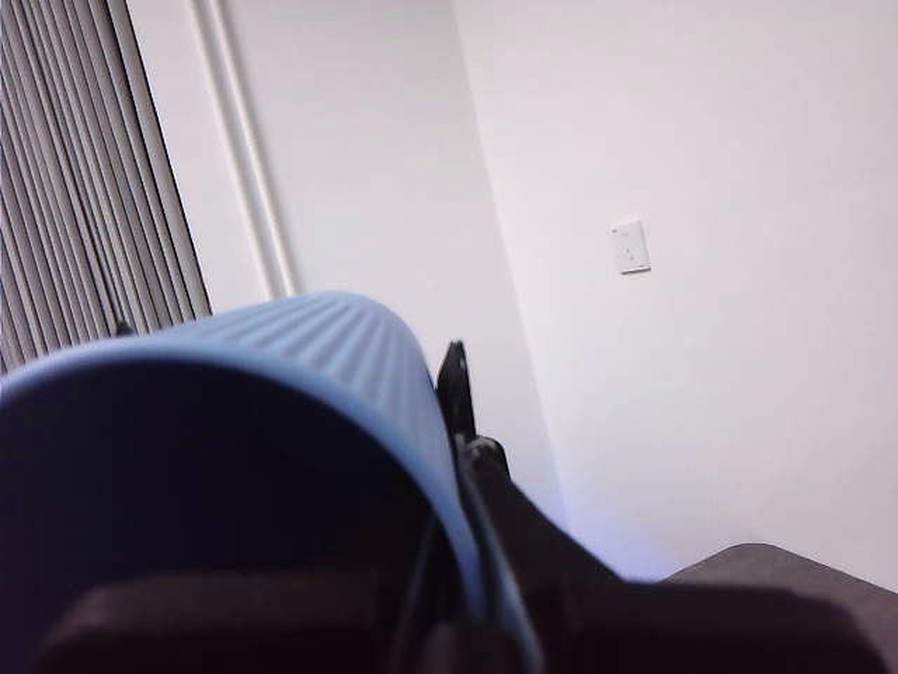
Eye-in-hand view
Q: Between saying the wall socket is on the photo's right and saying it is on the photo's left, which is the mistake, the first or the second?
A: the second
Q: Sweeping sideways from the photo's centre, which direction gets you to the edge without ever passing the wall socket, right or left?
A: left
